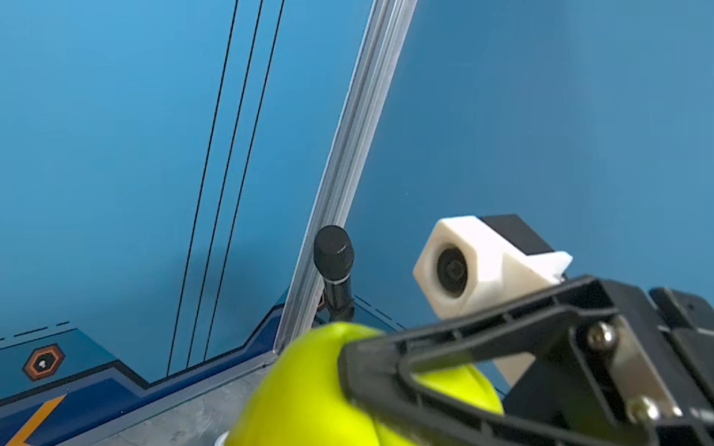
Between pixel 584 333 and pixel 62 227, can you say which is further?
pixel 62 227

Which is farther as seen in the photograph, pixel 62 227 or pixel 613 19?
pixel 613 19

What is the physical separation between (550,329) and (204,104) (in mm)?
530

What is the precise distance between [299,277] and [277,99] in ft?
1.05

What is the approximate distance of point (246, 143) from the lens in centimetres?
66.6

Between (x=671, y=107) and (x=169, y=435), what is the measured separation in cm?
71.7

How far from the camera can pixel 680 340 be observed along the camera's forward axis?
13.0 cm

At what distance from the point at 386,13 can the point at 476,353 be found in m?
0.70

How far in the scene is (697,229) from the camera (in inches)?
23.98

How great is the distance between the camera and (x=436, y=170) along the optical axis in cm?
77.2

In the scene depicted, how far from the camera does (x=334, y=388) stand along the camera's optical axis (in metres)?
0.11

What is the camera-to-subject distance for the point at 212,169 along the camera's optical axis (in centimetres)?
63.5

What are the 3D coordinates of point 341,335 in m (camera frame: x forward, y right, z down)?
(0.127, -0.005, 0.028)

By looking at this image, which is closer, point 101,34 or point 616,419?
point 616,419

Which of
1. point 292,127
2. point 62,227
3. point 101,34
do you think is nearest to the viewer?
point 101,34

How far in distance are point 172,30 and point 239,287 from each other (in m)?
0.38

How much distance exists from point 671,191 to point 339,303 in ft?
1.33

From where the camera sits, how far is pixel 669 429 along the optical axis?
10.8 cm

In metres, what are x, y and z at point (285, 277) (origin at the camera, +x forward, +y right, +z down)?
(0.876, -0.131, 0.092)

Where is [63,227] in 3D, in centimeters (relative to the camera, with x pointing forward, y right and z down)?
(49.4, -30.3, 0.5)

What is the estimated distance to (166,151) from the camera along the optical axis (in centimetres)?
56.5

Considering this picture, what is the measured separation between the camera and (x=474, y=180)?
74.2 centimetres

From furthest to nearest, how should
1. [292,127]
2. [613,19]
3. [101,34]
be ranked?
[292,127]
[613,19]
[101,34]
